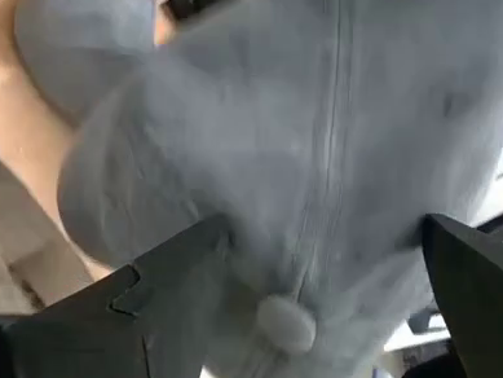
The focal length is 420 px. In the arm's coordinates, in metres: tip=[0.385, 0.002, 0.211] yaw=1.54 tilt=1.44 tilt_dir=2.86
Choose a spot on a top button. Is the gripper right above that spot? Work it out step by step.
Top button: pixel (283, 321)
Going straight down, the gripper lands at: (312, 229)
Error right in the picture ≈ 0.010 m, ignoring height (the point only appears left of the landing spot because of the viewpoint)
Error up in the picture ≈ -0.016 m
Picture right, in the arm's axes = (cos(yaw), sin(yaw)) = (cos(1.54), sin(1.54)) = (0.031, 1.000)
Picture up, in the arm's axes = (-sin(yaw), cos(yaw)) = (-1.000, 0.031)
Move = error right · picture right + error up · picture up = 0.010 · (0.031, 1.000) + (-0.016) · (-1.000, 0.031) = (0.016, 0.010) m
Target = tip + move = (0.385, 0.002) + (0.016, 0.010) = (0.401, 0.012) m
Distance to move = √(0.016² + 0.010²) = 0.019 m
Lined up (within 0.02 m)? 0.019 < 0.02, so yes
